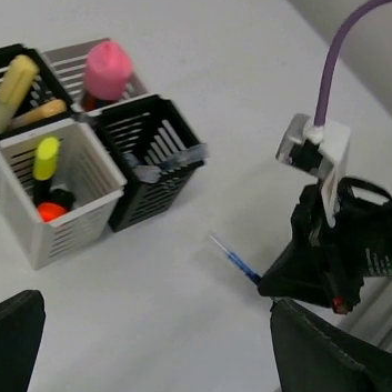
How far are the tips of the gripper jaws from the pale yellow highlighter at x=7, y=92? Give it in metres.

It measures 0.333 m.

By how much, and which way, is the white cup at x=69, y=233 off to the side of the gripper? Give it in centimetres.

8.7 cm left, roughly.

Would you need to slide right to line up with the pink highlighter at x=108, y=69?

Nope

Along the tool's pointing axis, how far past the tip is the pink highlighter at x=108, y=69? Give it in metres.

0.292 m more.

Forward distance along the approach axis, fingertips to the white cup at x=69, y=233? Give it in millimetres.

About 178 mm.

